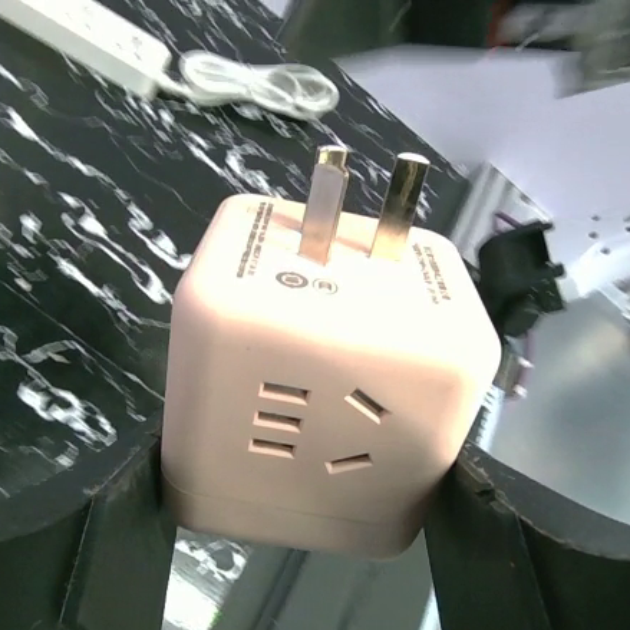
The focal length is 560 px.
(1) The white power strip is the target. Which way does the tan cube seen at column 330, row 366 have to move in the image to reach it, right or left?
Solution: Left.
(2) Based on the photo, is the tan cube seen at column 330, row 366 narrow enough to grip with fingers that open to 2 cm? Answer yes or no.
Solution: No.
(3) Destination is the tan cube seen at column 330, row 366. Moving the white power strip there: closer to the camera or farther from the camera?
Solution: Closer.
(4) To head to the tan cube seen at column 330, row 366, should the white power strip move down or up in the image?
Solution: Down.
